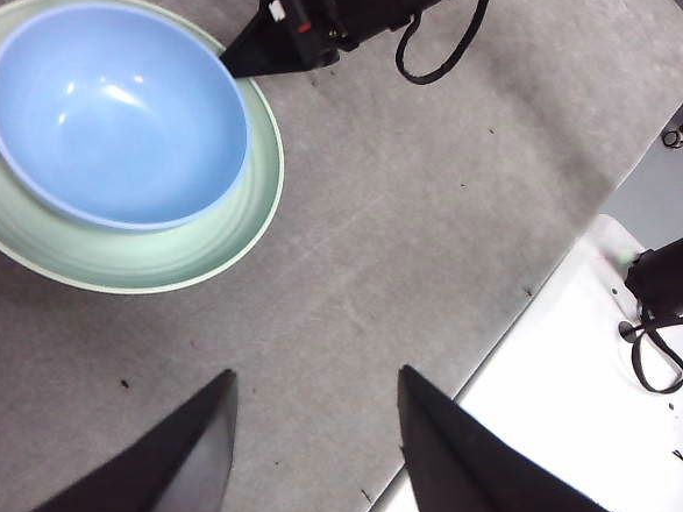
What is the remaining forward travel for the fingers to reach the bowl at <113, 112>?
24.5 cm ahead.

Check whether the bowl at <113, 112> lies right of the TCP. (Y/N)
N

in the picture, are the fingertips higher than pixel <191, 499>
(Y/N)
Y.

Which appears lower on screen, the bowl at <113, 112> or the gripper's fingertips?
In the picture, the gripper's fingertips appear lower than the bowl at <113, 112>.

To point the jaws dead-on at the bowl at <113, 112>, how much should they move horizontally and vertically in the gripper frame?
It's 13.3 cm to the left and 3.9 cm up in the gripper's frame.

